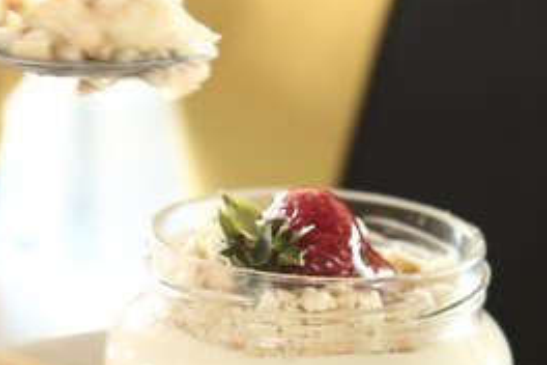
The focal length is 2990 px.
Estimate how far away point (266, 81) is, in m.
0.938
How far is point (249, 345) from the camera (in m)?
0.597
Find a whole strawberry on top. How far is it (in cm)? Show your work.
Pixel: (299, 235)
Opposite edges: (218, 218), (390, 264)
Span in the image = √((390 − 218)² + (264 − 218)²) = 178 px
Real span ≈ 3.6 cm
Depth = focal length × real span / span in the image = 2990 × 3.6 / 178 = 60.5 cm
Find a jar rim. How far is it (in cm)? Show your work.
Pixel: (365, 210)
Opposite edges: (150, 235), (485, 243)
Span in the image = √((485 − 150)² + (243 − 235)²) = 335 px
Real span ≈ 7.3 cm
Depth = focal length × real span / span in the image = 2990 × 7.3 / 335 = 65.2 cm
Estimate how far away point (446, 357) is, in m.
0.604
